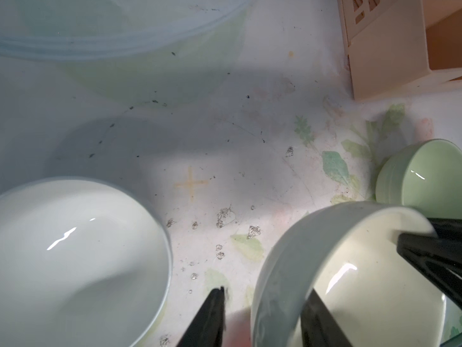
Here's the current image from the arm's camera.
In the direction the gripper is pointing, how far off is the white bowl at (69, 253) in cm?
Roughly 6.6 cm.
can u tell if the white bowl at (69, 253) is left or right of gripper
Left.
